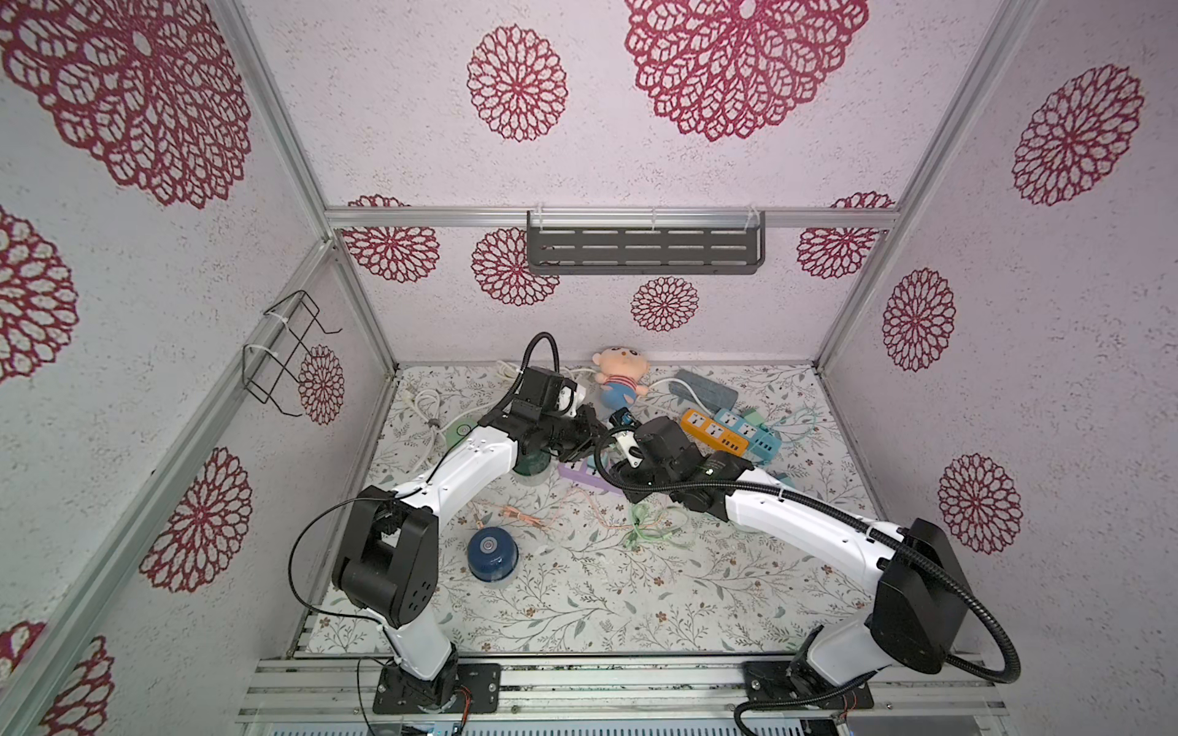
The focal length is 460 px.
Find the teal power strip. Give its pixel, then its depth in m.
(764, 443), 1.042 m
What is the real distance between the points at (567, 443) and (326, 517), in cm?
38.6
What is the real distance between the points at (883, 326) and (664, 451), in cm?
74.4
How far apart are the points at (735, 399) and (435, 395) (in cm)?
75.6
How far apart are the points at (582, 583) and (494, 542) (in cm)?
19.4
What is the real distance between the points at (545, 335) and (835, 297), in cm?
79.7
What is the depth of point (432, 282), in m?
1.078
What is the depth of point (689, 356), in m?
1.275
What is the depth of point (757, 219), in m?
0.934
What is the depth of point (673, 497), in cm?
61.5
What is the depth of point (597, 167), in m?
0.887
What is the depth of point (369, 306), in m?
1.116
